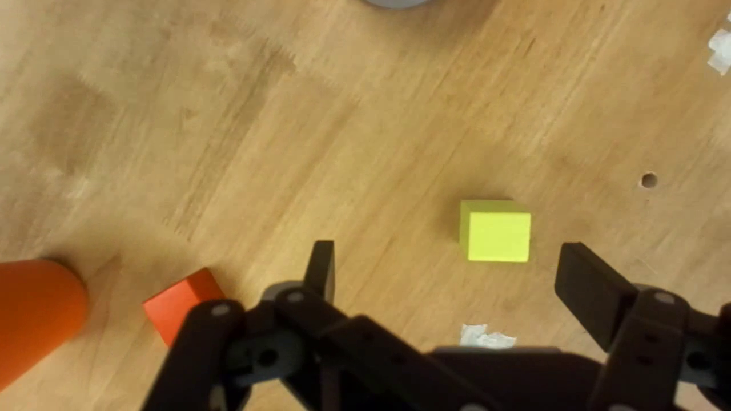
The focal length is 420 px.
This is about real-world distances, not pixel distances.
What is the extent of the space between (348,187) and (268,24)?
111 millimetres

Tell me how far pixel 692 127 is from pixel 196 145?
30.6cm

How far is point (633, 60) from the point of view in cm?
25.2

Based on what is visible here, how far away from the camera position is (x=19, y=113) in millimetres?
266

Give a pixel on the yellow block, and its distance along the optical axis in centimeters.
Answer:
(498, 235), 23.4 centimeters

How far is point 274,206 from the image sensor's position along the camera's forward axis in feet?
0.873

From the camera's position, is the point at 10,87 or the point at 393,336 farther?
the point at 10,87

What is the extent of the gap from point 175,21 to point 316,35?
88 millimetres

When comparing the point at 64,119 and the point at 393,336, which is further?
the point at 64,119

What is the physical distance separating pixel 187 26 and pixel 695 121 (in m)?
0.316

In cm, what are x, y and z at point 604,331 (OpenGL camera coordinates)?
(7.3, -3.8, -13.0)

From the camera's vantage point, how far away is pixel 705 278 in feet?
0.860

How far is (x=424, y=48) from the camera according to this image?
0.255 meters

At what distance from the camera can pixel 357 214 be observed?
0.869ft

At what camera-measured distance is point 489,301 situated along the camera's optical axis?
0.267 m

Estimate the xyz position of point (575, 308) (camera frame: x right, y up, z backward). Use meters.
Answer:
(0.073, -0.035, -0.147)

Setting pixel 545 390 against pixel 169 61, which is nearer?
pixel 545 390

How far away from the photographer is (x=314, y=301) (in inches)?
4.48
